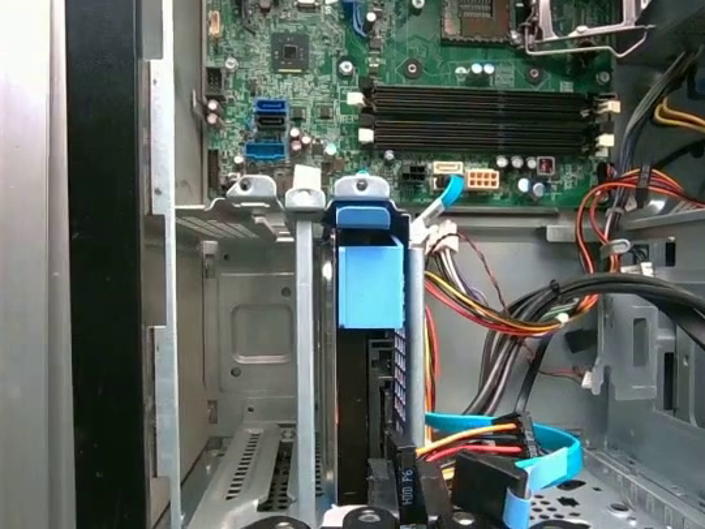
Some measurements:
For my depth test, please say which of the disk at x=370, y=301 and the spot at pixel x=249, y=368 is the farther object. The spot at pixel x=249, y=368 is the farther one.
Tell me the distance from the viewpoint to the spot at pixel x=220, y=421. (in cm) The camera is 31.1cm from the spot at pixel x=220, y=421.
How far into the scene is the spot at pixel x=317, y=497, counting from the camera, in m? Around 0.171m.
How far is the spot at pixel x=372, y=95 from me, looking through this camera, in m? It's roughly 0.293m from the lens.
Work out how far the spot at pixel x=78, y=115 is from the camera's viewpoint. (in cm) I'd say 14.3cm.
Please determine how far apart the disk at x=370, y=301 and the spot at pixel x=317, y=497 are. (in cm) Best guess: 6.9cm.
